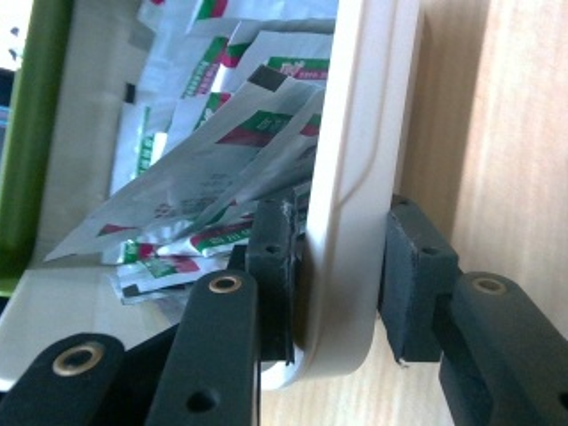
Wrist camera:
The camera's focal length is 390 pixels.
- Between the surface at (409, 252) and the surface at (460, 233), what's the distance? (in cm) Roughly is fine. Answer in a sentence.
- The surface at (409, 252) and the surface at (460, 233) are 5 cm apart.
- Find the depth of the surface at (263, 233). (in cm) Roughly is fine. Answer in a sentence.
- The camera sees the surface at (263, 233) at a depth of 8 cm.
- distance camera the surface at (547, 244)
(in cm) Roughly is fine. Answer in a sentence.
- The z-distance from the camera to the surface at (547, 244) is 9 cm.
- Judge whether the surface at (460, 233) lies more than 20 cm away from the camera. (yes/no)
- No.
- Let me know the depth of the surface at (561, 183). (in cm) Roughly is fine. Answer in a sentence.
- In this image, the depth of the surface at (561, 183) is roughly 9 cm.
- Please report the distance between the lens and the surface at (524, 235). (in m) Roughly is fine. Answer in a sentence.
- The surface at (524, 235) appears at a camera distance of 0.10 m.
